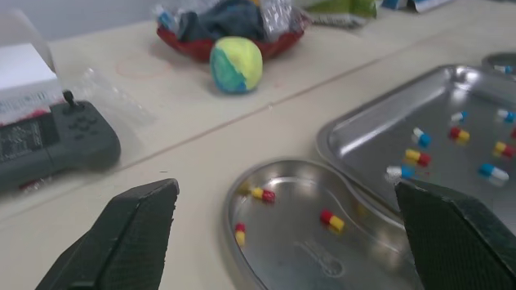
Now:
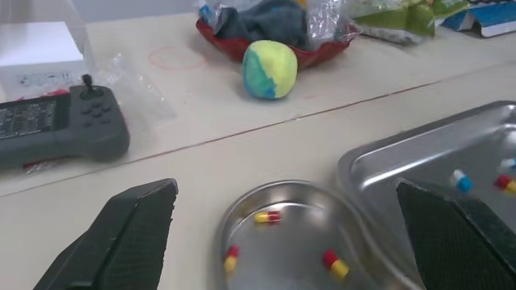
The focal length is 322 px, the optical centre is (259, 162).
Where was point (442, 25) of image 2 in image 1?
[381, 6]
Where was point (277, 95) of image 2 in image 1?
[247, 87]
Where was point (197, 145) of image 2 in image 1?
[184, 143]
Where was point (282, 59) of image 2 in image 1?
[248, 53]
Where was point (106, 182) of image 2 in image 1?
[105, 189]
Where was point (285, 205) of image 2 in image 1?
[277, 180]
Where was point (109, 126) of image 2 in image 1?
[100, 136]
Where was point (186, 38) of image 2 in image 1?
[148, 47]
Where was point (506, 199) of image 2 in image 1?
[461, 148]
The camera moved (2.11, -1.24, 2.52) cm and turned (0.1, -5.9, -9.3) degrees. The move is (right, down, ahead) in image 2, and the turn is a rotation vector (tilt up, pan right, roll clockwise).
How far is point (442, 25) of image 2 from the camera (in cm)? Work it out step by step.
In image 1: (381, 6)
Lens distortion: small
Without the rotation = (381, 6) rotated by (-0.1, 5.9, 9.3) degrees = (446, 24)
Parallax in x = 446 - 442 = 4 px, too small to triangulate
Estimated depth ≈ 65.2 cm
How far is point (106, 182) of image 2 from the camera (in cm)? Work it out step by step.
In image 1: (105, 189)
Lens distortion: small
Without the rotation = (105, 189) rotated by (-0.1, 5.9, 9.3) degrees = (142, 167)
Parallax in x = 142 - 106 = 36 px
Pixels from centre = 142 - 259 = -117 px
Depth = (focal length * move right - pixels from centre * move ahead) / parallax = (322 * 2.11 - (-117) * 2.52) / 36 = (679.42 - (-294.84)) / 36 = 974.26 / 36 = 27.1 cm
